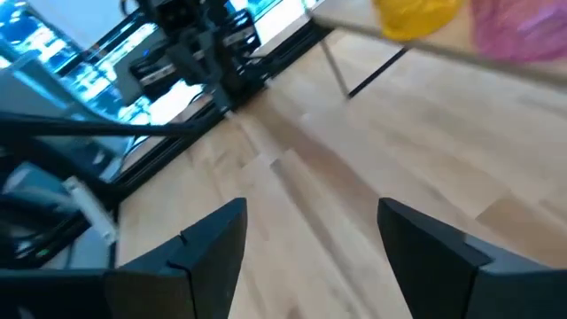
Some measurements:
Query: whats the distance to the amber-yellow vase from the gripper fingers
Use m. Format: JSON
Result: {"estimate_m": 0.191}
